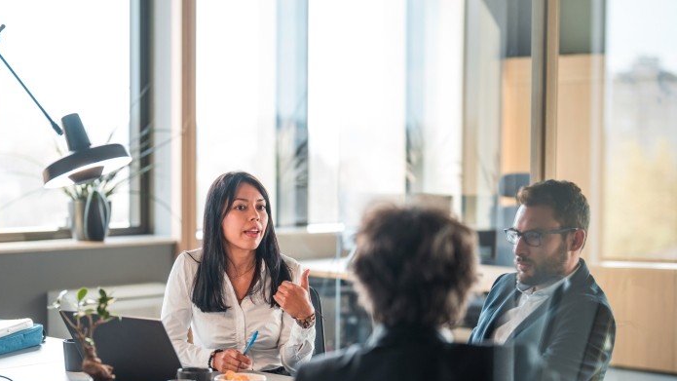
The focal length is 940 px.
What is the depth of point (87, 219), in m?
4.734
